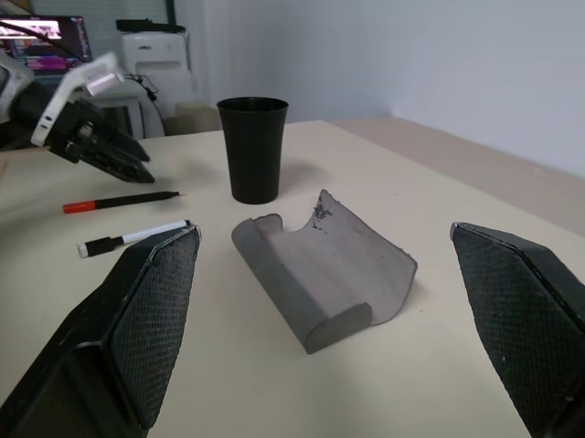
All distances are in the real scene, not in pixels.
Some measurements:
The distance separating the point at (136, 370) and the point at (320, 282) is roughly 257 millimetres.
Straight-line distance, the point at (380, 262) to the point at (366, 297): 31 millimetres.
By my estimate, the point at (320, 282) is 313 millimetres from the camera.
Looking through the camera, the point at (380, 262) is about 299 millimetres away.
